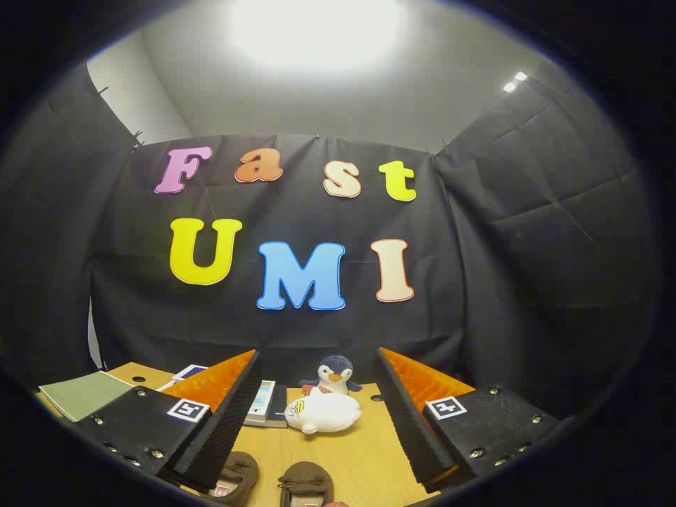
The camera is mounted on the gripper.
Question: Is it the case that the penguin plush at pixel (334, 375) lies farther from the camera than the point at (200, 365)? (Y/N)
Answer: N

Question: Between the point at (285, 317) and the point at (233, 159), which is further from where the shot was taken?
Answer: point at (233, 159)

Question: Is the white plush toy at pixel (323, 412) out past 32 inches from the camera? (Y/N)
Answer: N

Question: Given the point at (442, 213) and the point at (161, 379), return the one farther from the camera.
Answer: point at (442, 213)

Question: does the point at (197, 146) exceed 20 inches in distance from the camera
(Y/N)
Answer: Y

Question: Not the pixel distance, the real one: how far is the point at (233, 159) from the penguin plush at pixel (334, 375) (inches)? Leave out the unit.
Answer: 46.2

